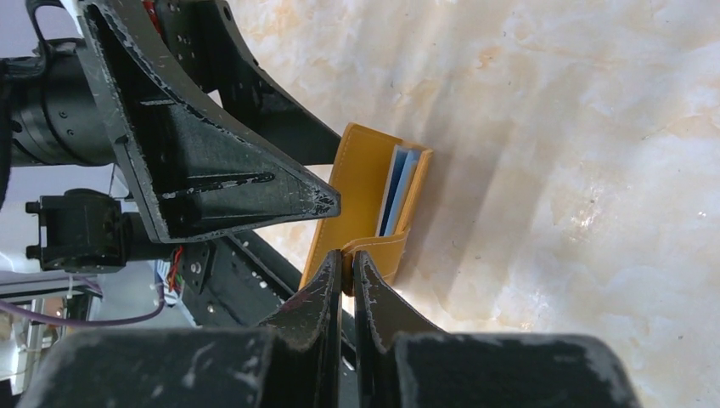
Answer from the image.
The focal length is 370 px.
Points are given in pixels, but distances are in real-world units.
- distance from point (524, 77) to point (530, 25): 3.0 cm
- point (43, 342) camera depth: 106.8 cm
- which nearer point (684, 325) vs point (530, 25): Point (684, 325)
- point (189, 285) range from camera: 45.4 cm
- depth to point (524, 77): 21.0 cm
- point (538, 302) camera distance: 20.3 cm
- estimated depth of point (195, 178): 16.8 cm
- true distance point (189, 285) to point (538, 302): 40.2 cm
